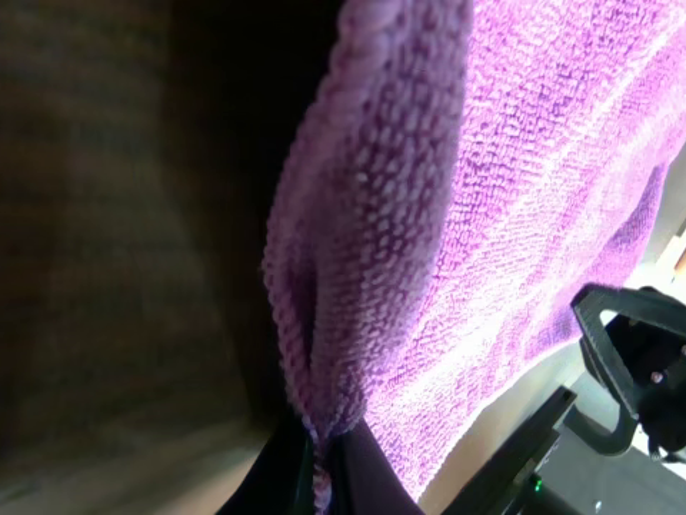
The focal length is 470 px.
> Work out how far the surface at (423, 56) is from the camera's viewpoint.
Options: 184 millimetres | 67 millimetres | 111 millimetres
67 millimetres
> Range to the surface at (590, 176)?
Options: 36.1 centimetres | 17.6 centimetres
17.6 centimetres
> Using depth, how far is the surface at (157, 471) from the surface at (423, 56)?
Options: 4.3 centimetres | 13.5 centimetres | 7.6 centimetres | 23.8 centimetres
7.6 centimetres
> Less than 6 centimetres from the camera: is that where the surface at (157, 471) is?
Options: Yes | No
No
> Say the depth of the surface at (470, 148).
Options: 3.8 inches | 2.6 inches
3.8 inches
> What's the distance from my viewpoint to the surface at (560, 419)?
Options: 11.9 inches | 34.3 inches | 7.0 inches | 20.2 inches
20.2 inches
